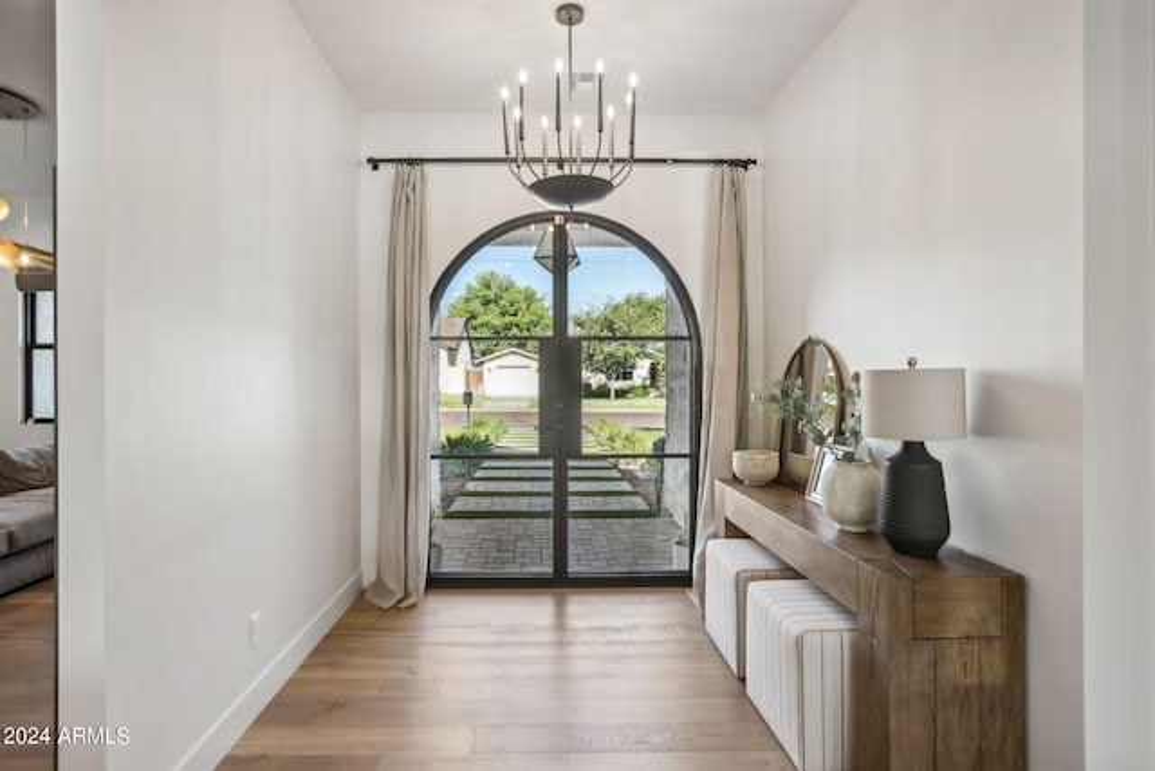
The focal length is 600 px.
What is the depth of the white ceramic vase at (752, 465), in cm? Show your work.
Edge pixels: (731, 466), (779, 466)
Actual span ≈ 26.1 cm
Span in pixels = 779 - 731 = 48 px
Distance = focal length · actual span / span in pixels = 600 · 26.1 / 48 = 326.2 cm
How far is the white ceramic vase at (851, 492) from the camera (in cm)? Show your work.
Edge pixels: (854, 459), (854, 533)
Actual span ≈ 27.6 cm
Span in pixels = 533 - 459 = 74 px
Distance = focal length · actual span / span in pixels = 600 · 27.6 / 74 = 223.8 cm
